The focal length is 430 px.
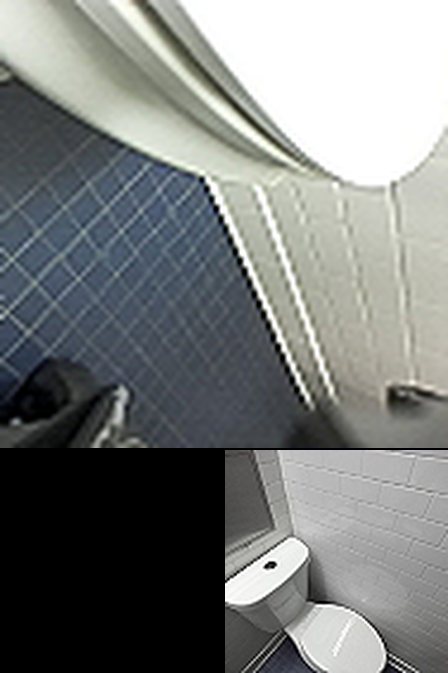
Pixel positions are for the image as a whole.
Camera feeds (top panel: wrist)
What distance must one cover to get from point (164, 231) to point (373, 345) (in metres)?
0.56

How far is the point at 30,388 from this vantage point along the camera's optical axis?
1.906 ft

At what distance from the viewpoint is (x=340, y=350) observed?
3.587 ft

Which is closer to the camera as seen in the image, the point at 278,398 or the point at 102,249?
the point at 102,249

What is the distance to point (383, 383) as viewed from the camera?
109.5 cm

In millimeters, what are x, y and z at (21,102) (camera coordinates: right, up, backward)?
(-263, 158, -535)

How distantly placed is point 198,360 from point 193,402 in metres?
0.10

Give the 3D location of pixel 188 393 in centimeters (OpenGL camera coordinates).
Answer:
(-7.9, -37.1, -92.1)

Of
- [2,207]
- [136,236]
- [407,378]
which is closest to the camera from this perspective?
[2,207]

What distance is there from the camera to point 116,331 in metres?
0.73

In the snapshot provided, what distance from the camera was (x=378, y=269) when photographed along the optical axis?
792 millimetres

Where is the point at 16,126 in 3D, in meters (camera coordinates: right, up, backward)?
(-0.270, 0.128, -0.535)

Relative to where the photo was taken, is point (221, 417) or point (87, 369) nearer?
point (87, 369)

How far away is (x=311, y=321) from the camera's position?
106.0 centimetres

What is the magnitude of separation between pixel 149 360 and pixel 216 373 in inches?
9.70

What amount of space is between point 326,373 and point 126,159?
88.5cm

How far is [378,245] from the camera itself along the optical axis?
0.75 m

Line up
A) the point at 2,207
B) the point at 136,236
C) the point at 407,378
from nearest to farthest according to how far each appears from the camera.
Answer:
the point at 2,207
the point at 136,236
the point at 407,378

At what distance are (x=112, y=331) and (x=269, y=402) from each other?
69.1 centimetres

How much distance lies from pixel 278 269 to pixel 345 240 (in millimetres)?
223

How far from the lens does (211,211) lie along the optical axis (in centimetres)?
88.9

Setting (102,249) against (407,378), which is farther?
(407,378)

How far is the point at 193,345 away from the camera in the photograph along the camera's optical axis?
90.8 centimetres
